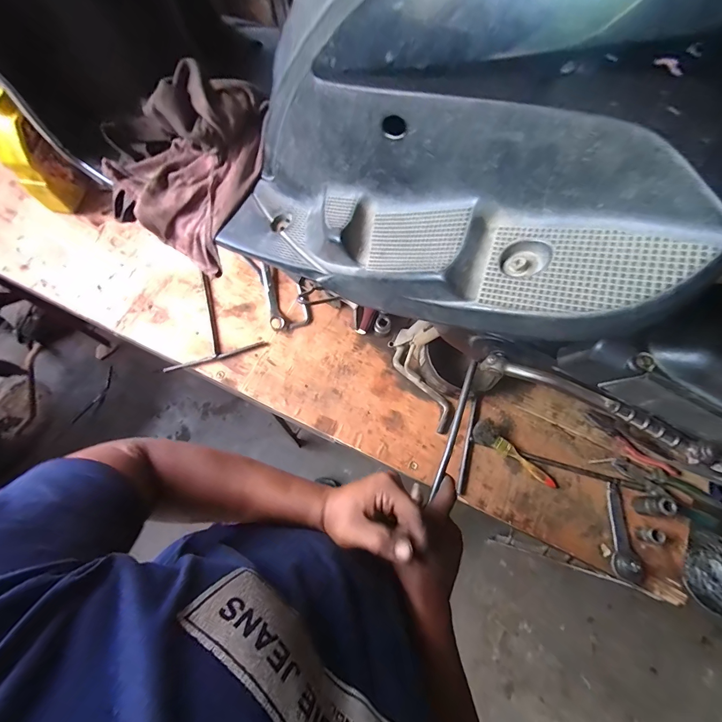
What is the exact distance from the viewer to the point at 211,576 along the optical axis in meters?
0.222

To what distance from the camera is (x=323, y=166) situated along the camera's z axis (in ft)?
1.073

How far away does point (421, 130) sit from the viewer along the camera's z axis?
236 millimetres

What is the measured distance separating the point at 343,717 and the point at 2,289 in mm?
1366

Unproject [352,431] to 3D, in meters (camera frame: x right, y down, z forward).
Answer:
(-0.015, 0.124, 0.616)

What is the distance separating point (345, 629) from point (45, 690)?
0.179 metres

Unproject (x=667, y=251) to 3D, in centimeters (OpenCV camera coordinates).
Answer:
(16.6, -5.9, 19.0)

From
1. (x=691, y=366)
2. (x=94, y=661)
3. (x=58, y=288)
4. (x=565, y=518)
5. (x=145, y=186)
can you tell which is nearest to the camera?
(x=94, y=661)

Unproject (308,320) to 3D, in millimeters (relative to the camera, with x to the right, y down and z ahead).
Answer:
(-102, -79, 678)

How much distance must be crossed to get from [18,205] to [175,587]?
885 mm

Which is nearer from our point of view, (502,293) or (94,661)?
(94,661)

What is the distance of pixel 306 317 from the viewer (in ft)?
2.226

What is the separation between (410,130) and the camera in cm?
24.0

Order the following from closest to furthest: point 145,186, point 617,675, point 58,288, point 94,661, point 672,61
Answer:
point 672,61
point 94,661
point 145,186
point 58,288
point 617,675

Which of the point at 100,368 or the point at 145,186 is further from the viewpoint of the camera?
the point at 100,368

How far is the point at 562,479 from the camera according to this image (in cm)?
60.2

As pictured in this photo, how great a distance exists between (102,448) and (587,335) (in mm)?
402

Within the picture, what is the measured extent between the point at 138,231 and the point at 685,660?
6.595ft

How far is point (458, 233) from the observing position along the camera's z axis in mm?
252

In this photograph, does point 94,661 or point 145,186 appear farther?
point 145,186

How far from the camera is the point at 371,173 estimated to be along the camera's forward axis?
0.958 feet

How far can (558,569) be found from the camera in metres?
1.172

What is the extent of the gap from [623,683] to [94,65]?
1.960m
